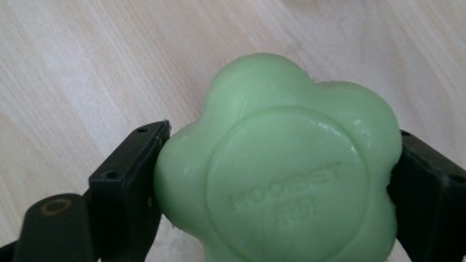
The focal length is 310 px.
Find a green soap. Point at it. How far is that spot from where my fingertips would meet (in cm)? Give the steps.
Where the fingertips would meet: pixel (261, 136), depth ≈ 11.2 cm
Green soap: pixel (272, 171), depth ≈ 6.7 cm
Ahead = object depth - fingertip depth = 6.7 - 11.2 = -4.5 cm
Right of the fingertips ≈ -0.1 cm
Down from the fingertips ≈ 0.5 cm
Distance = sqrt(ahead^2 + right^2 + down^2) = sqrt((-4.5)^2 + (-0.1)^2 + 0.5^2) = 4.5 cm
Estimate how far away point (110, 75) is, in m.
0.152
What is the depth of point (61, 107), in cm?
15.2
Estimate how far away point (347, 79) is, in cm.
15.2
